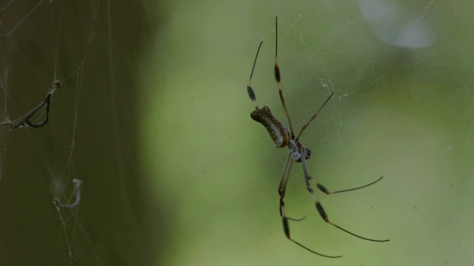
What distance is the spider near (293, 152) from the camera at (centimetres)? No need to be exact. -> 31cm
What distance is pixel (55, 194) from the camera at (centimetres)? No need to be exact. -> 39cm
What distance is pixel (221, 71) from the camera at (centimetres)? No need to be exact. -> 39cm
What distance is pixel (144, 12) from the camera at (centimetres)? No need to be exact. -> 41cm
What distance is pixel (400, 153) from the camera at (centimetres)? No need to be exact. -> 34cm
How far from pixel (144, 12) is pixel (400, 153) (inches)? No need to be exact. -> 7in
